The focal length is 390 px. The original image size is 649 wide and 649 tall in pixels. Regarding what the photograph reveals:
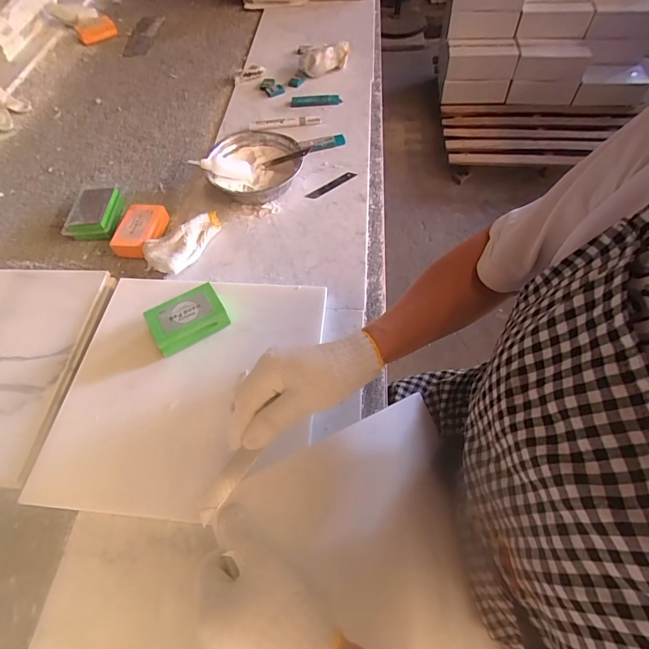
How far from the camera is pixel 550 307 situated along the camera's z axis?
0.897 ft

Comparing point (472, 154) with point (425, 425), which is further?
point (472, 154)

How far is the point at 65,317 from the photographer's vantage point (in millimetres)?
552

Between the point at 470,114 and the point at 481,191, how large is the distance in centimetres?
43.1

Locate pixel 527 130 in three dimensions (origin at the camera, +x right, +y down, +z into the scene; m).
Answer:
(0.958, -0.913, 1.854)

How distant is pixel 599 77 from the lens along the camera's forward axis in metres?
1.849

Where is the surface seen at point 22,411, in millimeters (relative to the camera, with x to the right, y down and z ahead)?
(-375, 108, 490)

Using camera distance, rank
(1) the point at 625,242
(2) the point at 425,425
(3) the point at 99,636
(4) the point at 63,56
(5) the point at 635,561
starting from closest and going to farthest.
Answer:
(5) the point at 635,561, (1) the point at 625,242, (3) the point at 99,636, (2) the point at 425,425, (4) the point at 63,56

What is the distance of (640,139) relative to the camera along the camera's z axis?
0.257 meters

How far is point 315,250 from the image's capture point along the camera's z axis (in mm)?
611

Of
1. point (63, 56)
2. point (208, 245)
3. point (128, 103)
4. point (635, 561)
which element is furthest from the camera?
point (63, 56)

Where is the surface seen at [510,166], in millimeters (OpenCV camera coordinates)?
(843, -717, 1788)

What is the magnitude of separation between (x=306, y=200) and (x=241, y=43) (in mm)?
622

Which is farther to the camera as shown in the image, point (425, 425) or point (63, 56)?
point (63, 56)

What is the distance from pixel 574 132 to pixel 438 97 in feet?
2.313

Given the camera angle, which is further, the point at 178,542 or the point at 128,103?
the point at 128,103

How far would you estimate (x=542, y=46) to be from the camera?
182.4 cm

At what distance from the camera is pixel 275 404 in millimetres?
337

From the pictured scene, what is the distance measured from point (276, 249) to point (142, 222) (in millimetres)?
224

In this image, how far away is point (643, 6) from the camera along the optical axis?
72.87 inches

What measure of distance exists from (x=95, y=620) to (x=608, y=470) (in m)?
0.450

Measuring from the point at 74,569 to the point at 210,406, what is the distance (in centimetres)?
20.4

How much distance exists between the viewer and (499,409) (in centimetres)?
28.1
